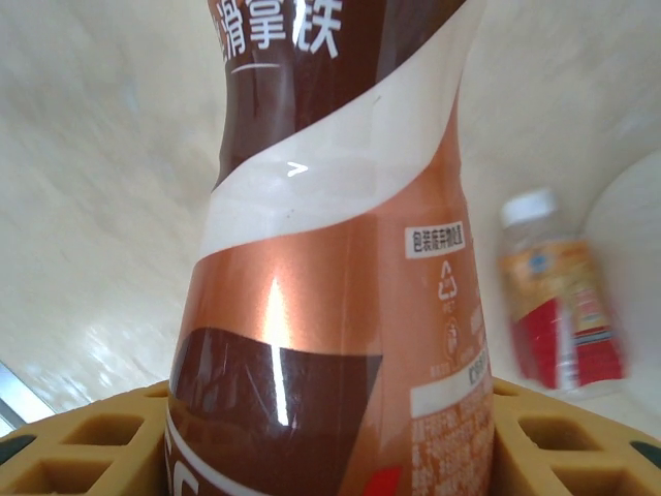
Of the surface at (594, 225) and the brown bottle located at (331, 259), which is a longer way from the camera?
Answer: the surface at (594, 225)
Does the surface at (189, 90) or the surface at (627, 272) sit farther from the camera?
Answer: the surface at (189, 90)
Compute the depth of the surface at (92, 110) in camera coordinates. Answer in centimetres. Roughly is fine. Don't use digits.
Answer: thirty-two centimetres
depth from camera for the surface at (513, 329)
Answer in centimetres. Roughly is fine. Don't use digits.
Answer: twenty-eight centimetres
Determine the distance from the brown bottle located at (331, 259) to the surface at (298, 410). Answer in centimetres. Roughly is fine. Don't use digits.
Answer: two centimetres
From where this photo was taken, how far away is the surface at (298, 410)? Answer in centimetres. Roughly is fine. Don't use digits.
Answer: five centimetres
